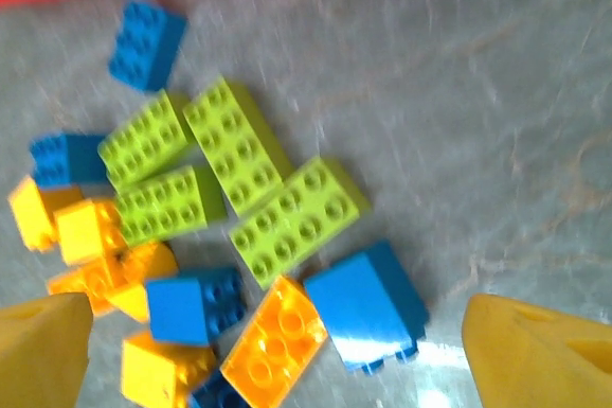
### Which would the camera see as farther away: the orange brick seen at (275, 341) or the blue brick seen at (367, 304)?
orange brick

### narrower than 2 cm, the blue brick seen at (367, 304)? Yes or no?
No

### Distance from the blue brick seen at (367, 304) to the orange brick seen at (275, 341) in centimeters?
5.8

